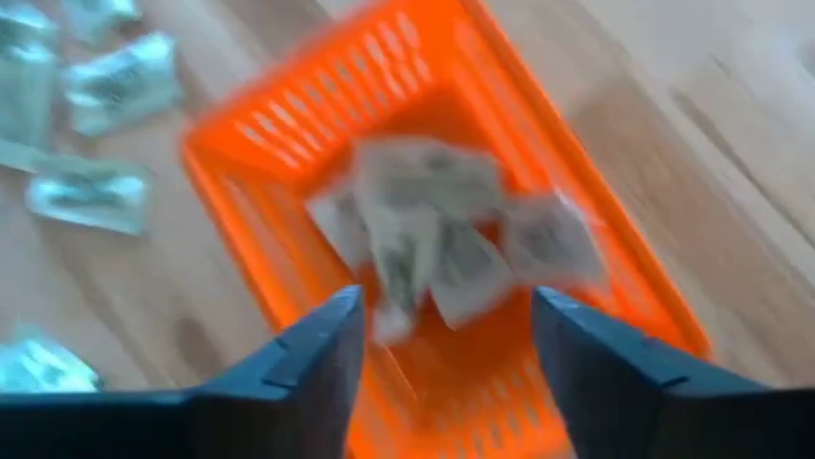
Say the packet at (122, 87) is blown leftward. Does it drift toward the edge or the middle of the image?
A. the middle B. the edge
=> B
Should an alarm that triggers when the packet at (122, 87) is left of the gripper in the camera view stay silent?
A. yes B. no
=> B
